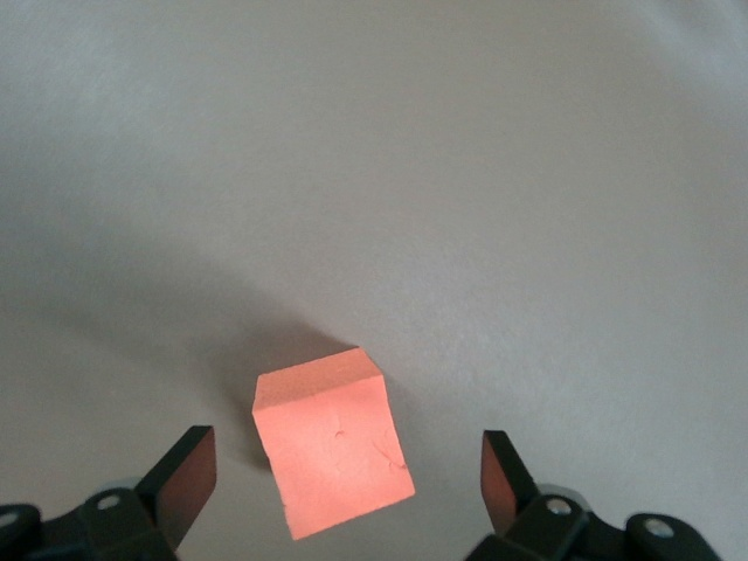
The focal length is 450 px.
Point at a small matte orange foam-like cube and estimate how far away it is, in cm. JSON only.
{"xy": [320, 411], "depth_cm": 19.1}
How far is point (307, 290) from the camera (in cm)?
24.9
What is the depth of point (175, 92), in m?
0.23
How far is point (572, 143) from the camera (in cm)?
27.5
